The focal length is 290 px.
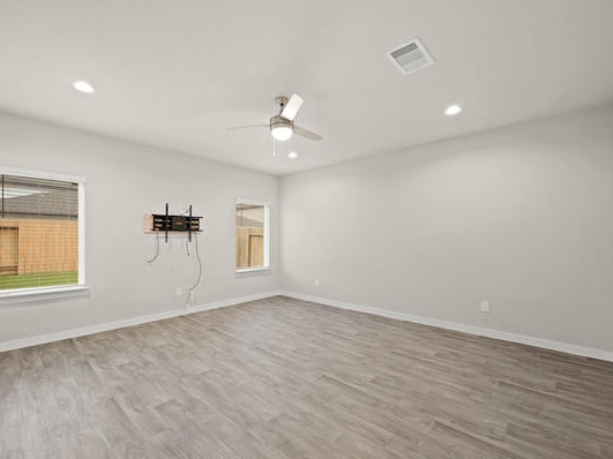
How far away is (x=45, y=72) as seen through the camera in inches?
90.9

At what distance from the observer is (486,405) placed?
225 centimetres

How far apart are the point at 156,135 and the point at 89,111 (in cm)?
84

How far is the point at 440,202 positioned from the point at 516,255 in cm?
112

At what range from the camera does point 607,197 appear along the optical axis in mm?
3185

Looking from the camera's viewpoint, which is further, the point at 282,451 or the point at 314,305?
the point at 314,305

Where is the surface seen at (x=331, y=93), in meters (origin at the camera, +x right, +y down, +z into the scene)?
(0.23, -1.30, 2.80)

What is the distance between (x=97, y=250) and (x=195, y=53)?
9.70 feet

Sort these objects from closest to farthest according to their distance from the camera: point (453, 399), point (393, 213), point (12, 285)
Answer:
point (453, 399) < point (12, 285) < point (393, 213)

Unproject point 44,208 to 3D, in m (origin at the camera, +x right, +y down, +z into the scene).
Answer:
(-3.21, -0.26, 3.33)

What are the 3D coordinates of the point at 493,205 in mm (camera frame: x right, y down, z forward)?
(2364, -298, 3819)

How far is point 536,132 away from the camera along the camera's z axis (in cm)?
355

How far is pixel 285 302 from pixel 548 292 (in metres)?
3.84

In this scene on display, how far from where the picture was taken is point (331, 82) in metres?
2.59

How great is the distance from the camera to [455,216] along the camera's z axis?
411cm

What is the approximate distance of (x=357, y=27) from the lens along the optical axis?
1924 mm

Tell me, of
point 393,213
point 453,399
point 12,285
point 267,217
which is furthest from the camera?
point 267,217

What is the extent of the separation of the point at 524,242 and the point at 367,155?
8.18ft

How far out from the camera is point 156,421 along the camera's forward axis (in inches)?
75.2

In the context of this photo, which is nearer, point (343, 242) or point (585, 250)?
point (585, 250)

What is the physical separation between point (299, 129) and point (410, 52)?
3.67 feet

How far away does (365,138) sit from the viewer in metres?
4.11

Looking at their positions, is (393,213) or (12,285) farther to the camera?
(393,213)
